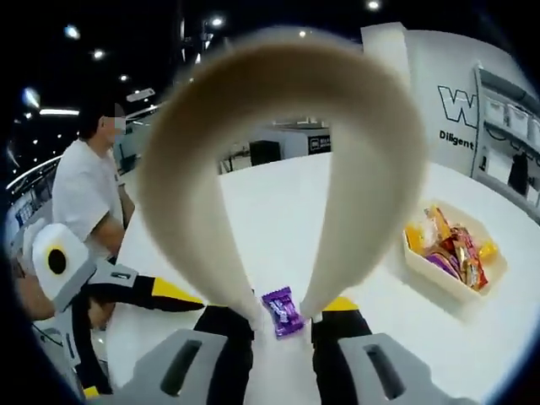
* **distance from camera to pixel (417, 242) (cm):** 15.9
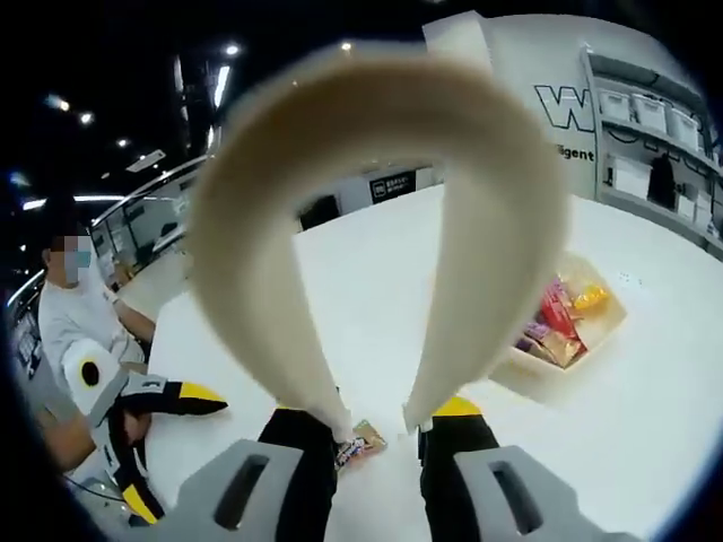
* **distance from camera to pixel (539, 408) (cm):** 13.1
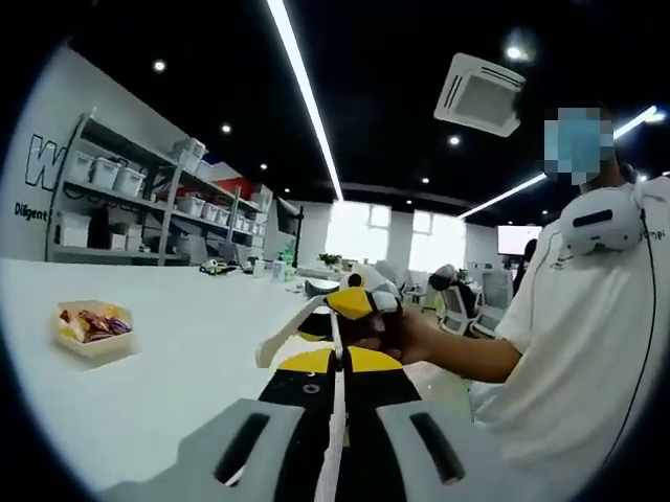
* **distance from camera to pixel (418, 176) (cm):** 399.0
